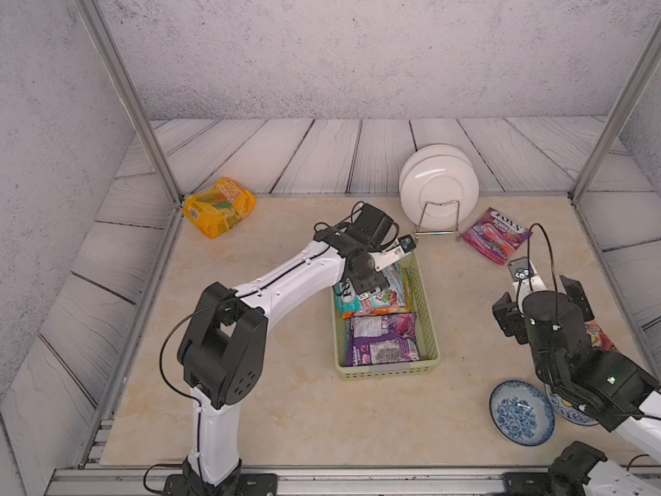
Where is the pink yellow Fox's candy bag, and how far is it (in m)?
(407, 309), 0.947 m
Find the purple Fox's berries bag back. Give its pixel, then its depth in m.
(373, 339), 0.886 m
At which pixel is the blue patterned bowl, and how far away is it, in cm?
(520, 412), 83.3 cm
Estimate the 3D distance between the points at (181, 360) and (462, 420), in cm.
56.9
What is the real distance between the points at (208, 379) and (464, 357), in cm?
59.1
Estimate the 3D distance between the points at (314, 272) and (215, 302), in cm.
14.5
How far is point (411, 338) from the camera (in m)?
0.899
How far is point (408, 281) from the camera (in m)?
1.028
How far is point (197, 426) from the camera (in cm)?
57.7
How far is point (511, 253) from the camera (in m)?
1.087
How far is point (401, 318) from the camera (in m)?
0.920
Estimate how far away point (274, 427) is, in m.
0.830
